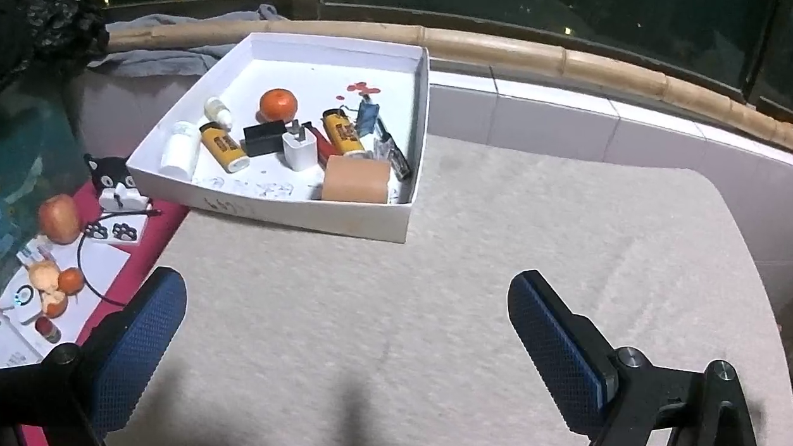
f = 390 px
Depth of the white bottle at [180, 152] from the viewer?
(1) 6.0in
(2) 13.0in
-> 2
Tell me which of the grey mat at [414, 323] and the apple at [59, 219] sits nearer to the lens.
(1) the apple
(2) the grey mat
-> 2
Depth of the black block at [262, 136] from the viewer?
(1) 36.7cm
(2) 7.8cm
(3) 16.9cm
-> 1
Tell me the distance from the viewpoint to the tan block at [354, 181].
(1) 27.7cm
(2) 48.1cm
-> 1
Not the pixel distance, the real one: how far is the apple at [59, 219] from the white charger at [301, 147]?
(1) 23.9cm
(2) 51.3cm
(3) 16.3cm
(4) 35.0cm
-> 2
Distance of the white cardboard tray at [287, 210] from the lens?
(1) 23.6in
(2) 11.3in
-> 2
